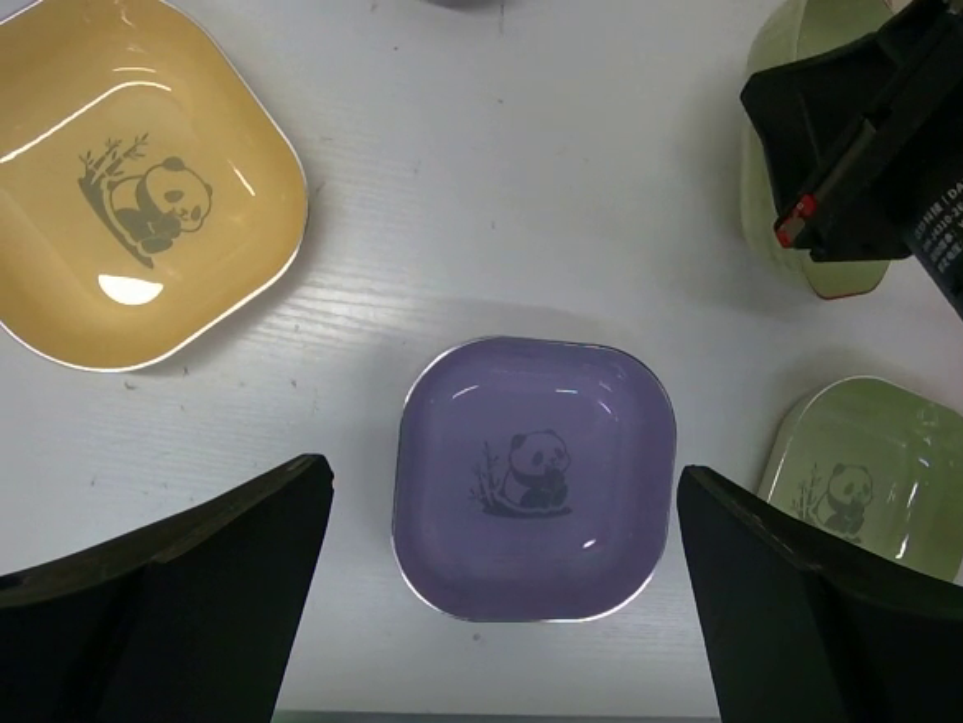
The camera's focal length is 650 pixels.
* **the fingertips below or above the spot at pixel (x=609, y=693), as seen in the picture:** above
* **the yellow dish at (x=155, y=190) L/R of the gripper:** left
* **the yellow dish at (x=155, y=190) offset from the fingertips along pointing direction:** 18.7 cm
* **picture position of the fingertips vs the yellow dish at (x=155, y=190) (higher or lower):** lower
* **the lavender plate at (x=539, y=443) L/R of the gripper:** right
